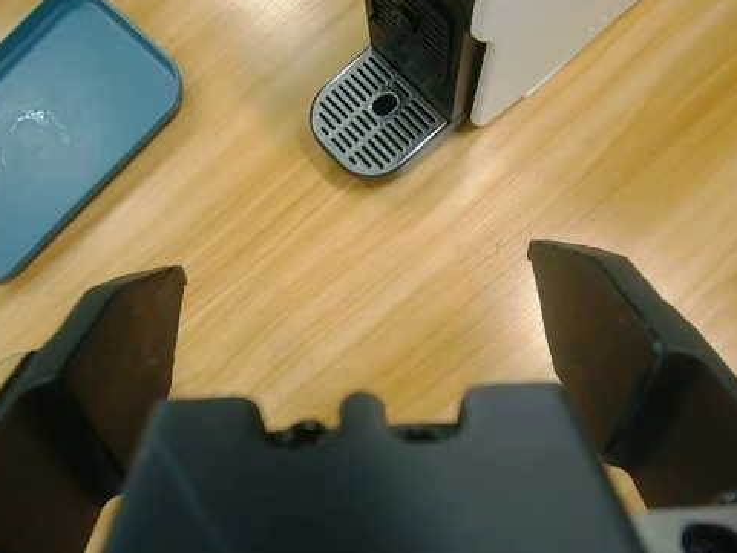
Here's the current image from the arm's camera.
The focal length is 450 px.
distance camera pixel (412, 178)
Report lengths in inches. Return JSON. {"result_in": 13.5}
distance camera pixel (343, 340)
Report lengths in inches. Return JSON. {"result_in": 12.8}
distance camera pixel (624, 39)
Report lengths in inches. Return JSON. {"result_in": 13.7}
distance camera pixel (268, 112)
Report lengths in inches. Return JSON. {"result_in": 14.4}
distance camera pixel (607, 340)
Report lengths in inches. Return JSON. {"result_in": 3.5}
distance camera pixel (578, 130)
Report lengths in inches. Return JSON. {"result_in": 13.3}
